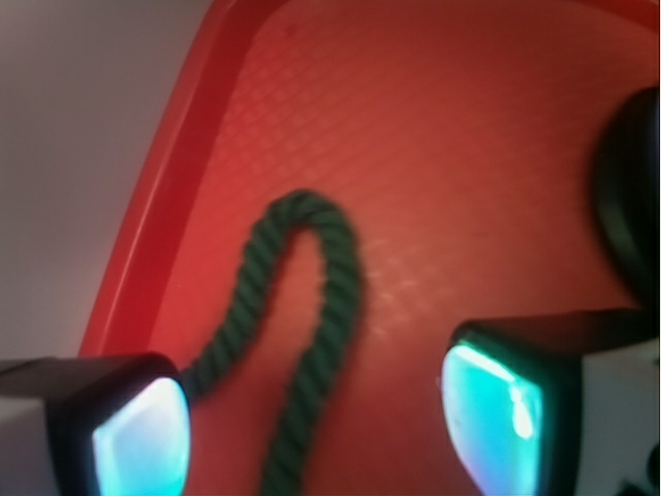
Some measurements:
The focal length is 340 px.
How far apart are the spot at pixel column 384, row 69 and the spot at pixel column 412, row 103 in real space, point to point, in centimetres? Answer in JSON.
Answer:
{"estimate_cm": 2.0}
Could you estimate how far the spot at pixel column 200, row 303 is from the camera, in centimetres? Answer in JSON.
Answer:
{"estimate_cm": 12.7}
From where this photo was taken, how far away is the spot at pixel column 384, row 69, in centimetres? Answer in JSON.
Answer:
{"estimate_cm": 13.3}
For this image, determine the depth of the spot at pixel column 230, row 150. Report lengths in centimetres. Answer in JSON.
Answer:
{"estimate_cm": 14.0}
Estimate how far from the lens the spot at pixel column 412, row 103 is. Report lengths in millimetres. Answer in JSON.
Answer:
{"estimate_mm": 127}
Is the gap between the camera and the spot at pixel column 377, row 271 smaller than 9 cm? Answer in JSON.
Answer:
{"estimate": false}
